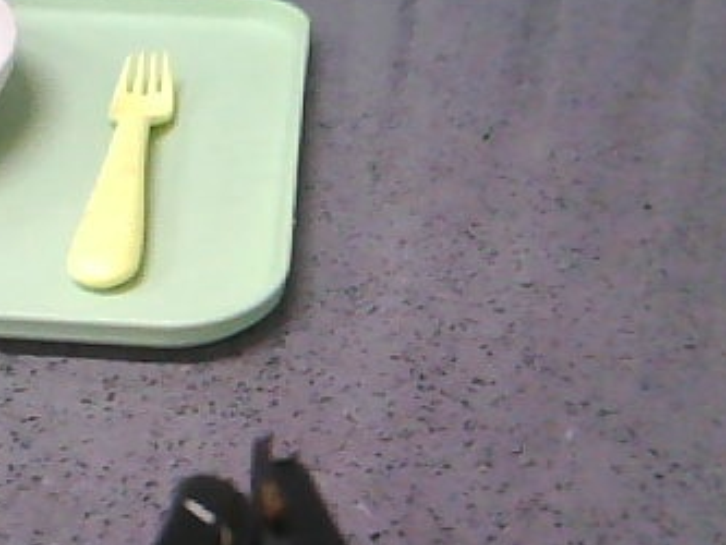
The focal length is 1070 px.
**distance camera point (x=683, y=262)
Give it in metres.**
0.363 m

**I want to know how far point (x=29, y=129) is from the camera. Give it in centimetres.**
40.8 cm

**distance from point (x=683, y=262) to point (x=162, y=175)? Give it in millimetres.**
179 mm

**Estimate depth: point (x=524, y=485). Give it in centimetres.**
27.2 cm

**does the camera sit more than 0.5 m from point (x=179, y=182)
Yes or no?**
no

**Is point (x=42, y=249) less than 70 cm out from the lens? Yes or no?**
yes

